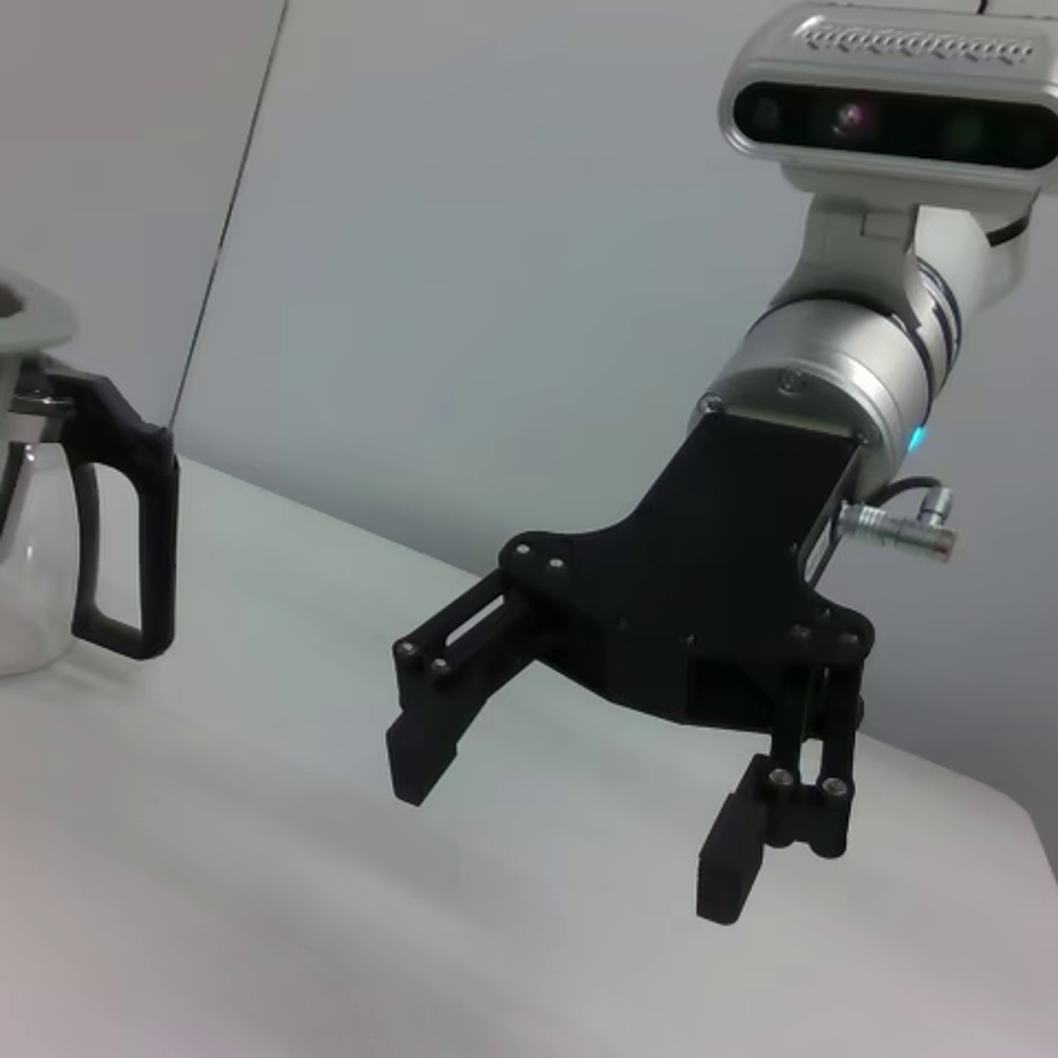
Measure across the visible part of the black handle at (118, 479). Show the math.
True size ≈ 11.0 cm
Endpoints: (108, 379), (137, 657)
Apparent size = √((137 - 108)² + (657 - 379)²) = 280 px
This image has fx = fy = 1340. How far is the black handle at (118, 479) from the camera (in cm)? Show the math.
Distance = focal length × true size / apparent size = 1340 × 11.0 / 280 = 52.6 cm
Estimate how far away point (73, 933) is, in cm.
38.9
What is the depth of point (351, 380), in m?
0.883
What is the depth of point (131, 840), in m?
0.442
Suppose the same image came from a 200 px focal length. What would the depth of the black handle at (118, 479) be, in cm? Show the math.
Distance = focal length × true size / apparent size = 200 × 11.0 / 280 = 7.9 cm
